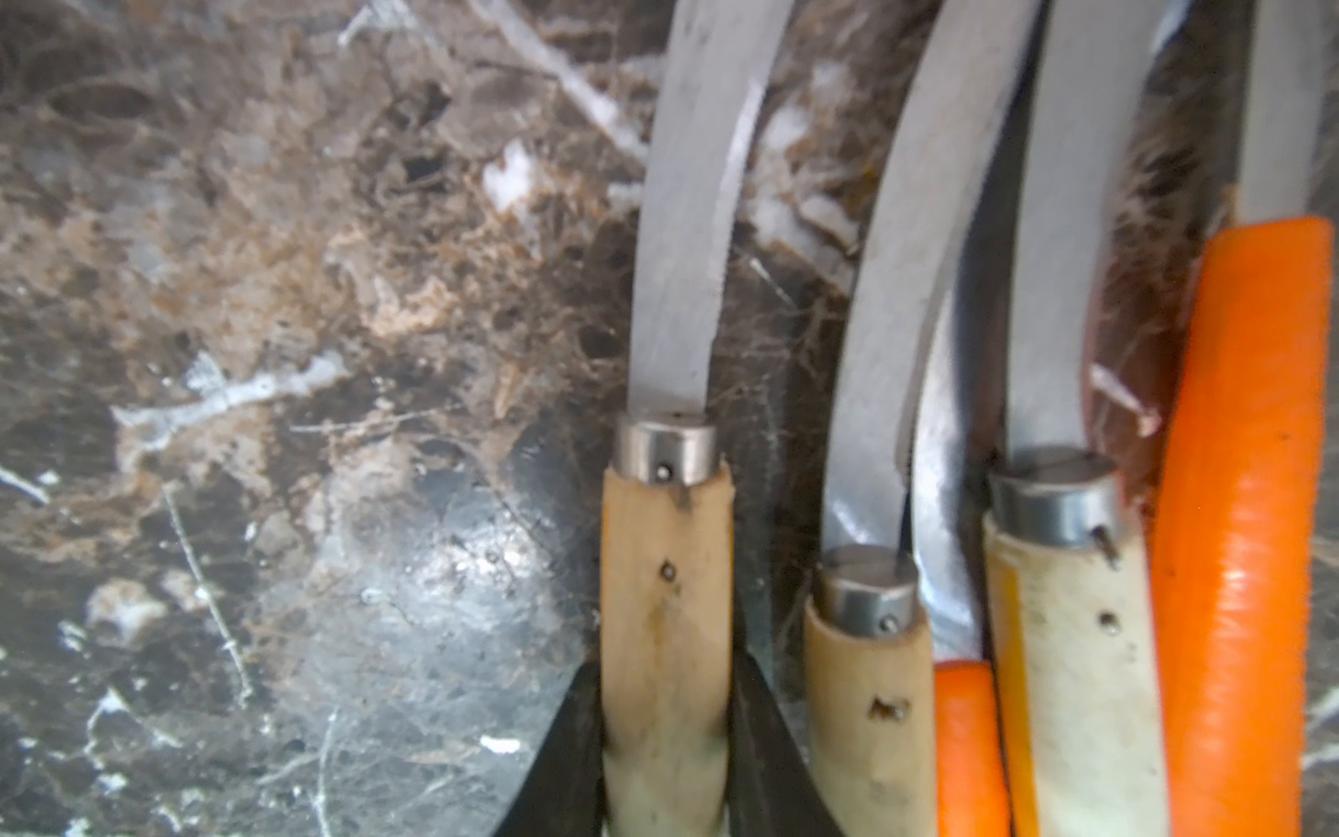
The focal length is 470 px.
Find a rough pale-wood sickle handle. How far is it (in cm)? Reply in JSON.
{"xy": [667, 573], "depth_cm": 6.6}
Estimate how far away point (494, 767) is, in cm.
10.3
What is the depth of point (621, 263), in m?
0.076
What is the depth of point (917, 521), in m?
0.082
